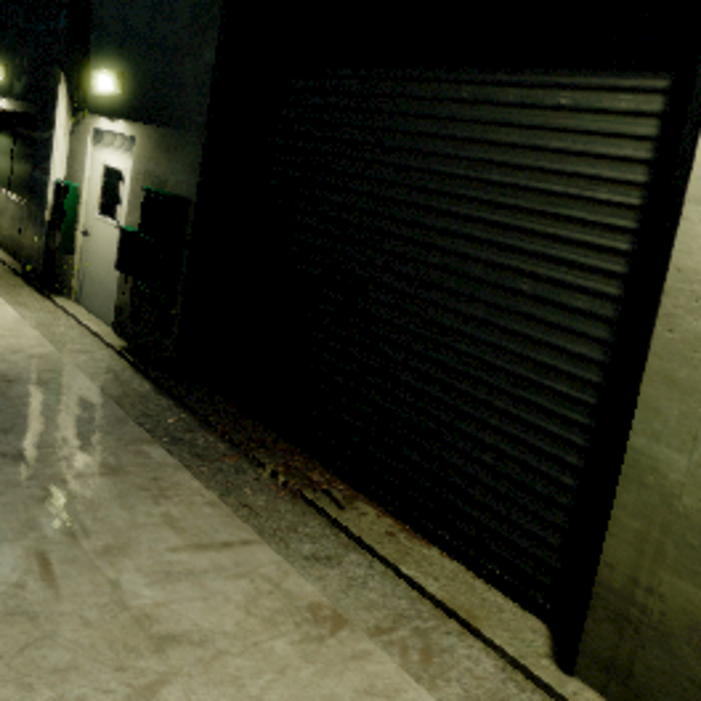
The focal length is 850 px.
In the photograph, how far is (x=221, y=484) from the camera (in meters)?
7.11

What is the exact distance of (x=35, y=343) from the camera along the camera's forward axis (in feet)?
30.0

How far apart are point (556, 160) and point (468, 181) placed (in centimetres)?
72

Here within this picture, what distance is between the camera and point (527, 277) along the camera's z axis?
606 cm

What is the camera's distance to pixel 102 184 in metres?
10.8

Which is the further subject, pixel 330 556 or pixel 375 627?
pixel 330 556

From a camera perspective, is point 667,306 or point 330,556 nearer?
point 667,306

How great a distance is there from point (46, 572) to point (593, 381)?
3531 millimetres

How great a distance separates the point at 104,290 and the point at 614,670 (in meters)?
7.51

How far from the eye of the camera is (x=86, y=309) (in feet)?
37.0

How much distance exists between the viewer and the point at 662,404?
5.08 meters

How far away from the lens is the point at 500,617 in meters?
6.04

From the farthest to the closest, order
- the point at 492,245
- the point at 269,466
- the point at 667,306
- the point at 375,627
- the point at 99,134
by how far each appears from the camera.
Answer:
1. the point at 99,134
2. the point at 269,466
3. the point at 492,245
4. the point at 375,627
5. the point at 667,306

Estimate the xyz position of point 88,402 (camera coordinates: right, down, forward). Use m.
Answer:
(-2.49, 0.49, 7.81)

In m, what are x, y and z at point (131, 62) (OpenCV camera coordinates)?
(-2.70, -3.58, 9.90)

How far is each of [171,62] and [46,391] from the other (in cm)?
399

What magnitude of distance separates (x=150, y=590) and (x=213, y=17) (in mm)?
5865

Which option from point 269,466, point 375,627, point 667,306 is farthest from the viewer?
point 269,466

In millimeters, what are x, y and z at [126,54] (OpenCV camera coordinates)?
(-2806, -3729, 10007)

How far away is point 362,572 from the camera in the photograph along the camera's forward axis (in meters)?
6.29

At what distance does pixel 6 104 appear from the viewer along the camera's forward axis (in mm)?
13818

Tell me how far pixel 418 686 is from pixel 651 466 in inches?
67.6

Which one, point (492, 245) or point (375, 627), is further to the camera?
point (492, 245)
